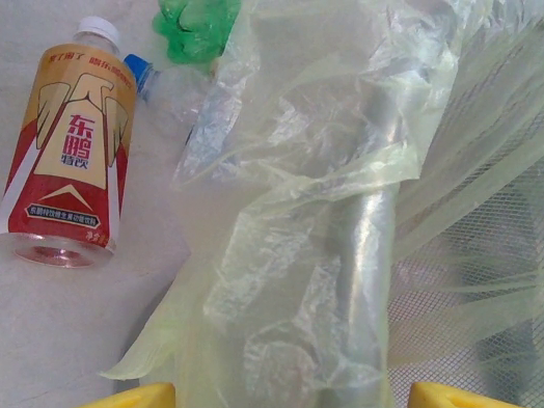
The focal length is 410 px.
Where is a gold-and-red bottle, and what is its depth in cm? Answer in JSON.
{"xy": [60, 208], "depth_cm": 23.5}
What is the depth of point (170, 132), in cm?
36.0
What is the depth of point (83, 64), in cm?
26.7
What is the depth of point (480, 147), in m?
0.211
